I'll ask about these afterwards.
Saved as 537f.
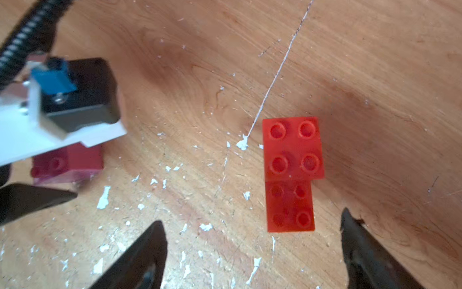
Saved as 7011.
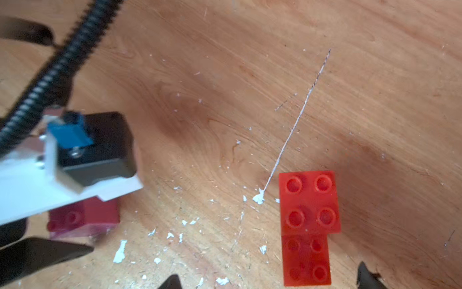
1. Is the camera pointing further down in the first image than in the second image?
Yes.
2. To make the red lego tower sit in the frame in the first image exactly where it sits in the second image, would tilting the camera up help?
Yes.
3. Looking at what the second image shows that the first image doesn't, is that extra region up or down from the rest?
Up.
